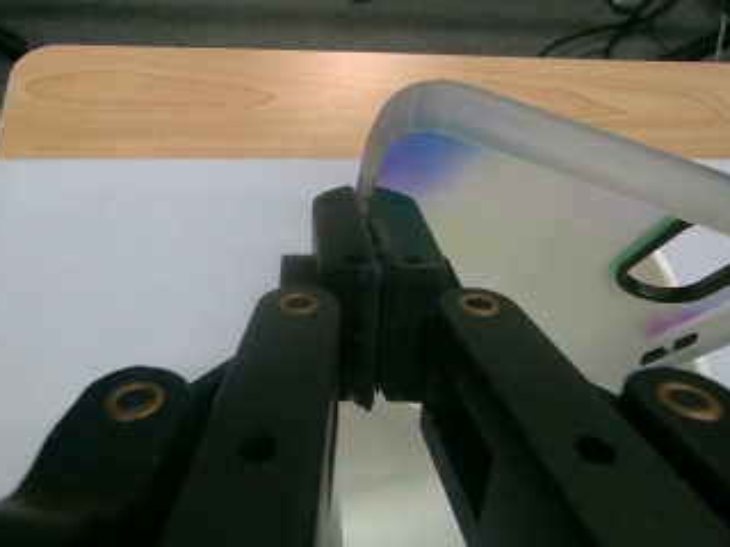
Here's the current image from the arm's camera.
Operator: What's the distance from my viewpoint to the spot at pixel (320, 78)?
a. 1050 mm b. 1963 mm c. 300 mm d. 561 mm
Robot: c
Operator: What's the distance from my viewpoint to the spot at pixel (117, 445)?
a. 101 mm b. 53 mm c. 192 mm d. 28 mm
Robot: b
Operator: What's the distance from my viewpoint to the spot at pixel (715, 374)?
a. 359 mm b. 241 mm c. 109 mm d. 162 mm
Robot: b
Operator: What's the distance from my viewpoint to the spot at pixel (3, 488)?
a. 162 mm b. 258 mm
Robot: a
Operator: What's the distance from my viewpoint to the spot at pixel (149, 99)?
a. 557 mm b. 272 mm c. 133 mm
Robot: b
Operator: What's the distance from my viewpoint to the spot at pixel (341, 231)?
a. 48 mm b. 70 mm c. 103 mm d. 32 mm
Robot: c
